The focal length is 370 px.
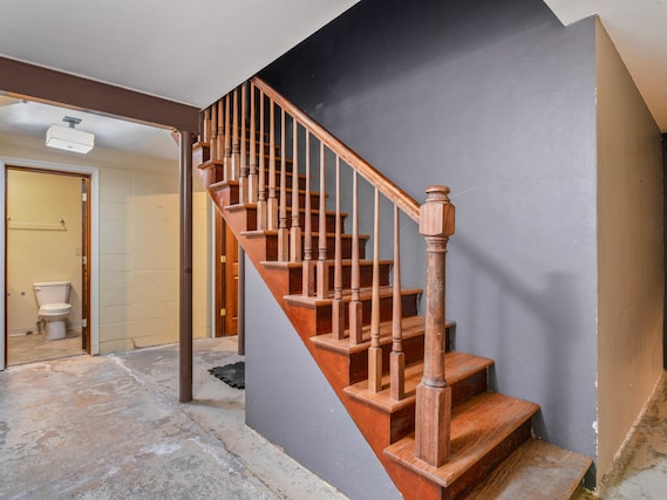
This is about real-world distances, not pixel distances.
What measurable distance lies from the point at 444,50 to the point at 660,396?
2.76 m

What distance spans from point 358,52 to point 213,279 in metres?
3.32

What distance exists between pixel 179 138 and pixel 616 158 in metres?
2.82

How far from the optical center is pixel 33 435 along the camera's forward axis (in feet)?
7.64

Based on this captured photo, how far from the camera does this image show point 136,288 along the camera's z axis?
436cm

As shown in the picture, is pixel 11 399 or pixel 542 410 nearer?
pixel 542 410

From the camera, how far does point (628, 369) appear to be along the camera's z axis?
6.68 ft

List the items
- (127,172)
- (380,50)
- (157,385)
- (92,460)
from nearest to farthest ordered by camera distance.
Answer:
(92,460) → (380,50) → (157,385) → (127,172)

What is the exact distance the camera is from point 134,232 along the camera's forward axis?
14.2ft

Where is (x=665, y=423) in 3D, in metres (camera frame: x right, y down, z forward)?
(1.95, 1.02, 2.16)

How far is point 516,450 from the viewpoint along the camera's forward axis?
164cm

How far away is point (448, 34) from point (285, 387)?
2.28 meters

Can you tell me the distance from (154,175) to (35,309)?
8.47ft

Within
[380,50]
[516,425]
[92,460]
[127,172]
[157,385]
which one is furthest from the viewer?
[127,172]

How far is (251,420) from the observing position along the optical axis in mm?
2398

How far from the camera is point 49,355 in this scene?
405 centimetres

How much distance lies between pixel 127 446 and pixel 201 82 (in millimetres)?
2288

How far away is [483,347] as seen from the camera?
2.00 meters

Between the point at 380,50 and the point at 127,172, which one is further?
the point at 127,172

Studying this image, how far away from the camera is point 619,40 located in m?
1.76

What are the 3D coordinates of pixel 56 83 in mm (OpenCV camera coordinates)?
(-1659, -999, 2266)

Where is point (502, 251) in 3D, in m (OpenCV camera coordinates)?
(0.88, 0.01, 1.92)

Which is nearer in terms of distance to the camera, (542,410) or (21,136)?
(542,410)
